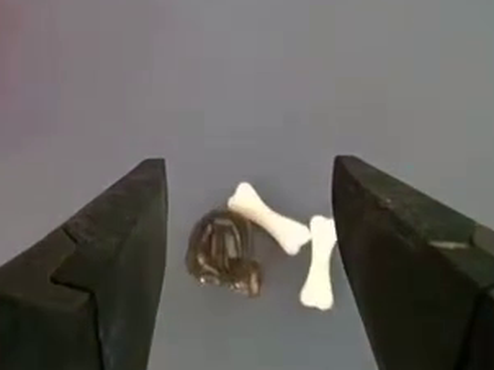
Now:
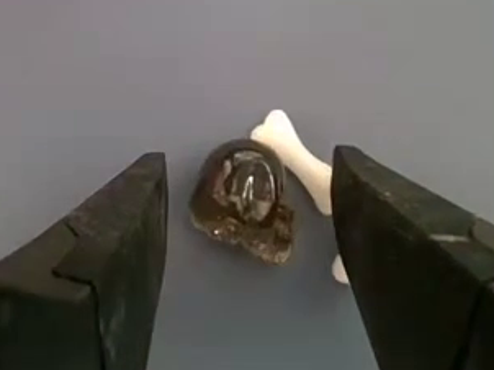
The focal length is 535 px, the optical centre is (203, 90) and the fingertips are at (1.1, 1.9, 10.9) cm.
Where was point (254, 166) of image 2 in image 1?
[228, 229]
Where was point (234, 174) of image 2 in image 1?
[214, 235]
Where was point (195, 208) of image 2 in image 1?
[186, 262]
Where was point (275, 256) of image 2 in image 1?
[251, 291]
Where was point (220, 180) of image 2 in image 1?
[203, 240]
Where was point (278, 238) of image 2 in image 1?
[251, 279]
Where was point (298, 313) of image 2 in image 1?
[276, 331]
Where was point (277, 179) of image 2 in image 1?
[245, 237]
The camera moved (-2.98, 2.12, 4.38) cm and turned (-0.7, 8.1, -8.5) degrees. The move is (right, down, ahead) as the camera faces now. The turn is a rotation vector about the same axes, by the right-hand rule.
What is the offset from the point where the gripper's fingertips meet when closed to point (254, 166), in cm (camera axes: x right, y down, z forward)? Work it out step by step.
Same point in image 1: (228, 229)
Lens distortion: small
With the camera's turn undone = (228, 229) rotated by (0.7, -8.1, 8.5) degrees = (132, 219)
Shift in x = 132 - 254 = -122 px
Pixels from centre = 132 - 203 = -71 px
Depth = (focal length · move right - pixels from centre · move ahead) / shift = (535 · (-2.98) - (-71) · 4.38) / (-122) = (-1594.3 - (-310.98)) / (-122) = -1283.32 / (-122) = 10.5 cm
Right of the camera = (x - centre x) · depth / focal length = (254 - 203) · 10.5 / 535 = 1.0 cm
Down from the camera = (y - centre y) · depth / focal length = (166 - 90) · 10.5 / 535 = 1.5 cm
Offset = (right, down, depth) - fingertips = (1.0, 1.5, 10.5) - (1.1, 1.9, 10.9) = (-0.1, -0.4, -0.4) cm
Would closing now pinch that exact spot? yes
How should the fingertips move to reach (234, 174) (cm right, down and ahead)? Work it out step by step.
Same point in image 1: (214, 235)
Lens distortion: small
With the camera's turn undone = (214, 235) rotated by (0.7, -8.1, 8.5) degrees = (117, 224)
Shift in x = 117 - 234 = -117 px
Pixels from centre = 117 - 203 = -86 px
Depth = (focal length · move right - pixels from centre · move ahead) / shift = (535 · (-2.98) - (-86) · 4.38) / (-117) = (-1594.3 - (-376.68)) / (-117) = -1217.62 / (-117) = 10.4 cm
Right of the camera = (x - centre x) · depth / focal length = (234 - 203) · 10.4 / 535 = 0.6 cm
Down from the camera = (y - centre y) · depth / focal length = (174 - 90) · 10.4 / 535 = 1.6 cm
Offset = (right, down, depth) - fingertips = (0.6, 1.6, 10.4) - (1.1, 1.9, 10.9) = (-0.5, -0.3, -0.5) cm
Would closing now pinch that exact spot? yes
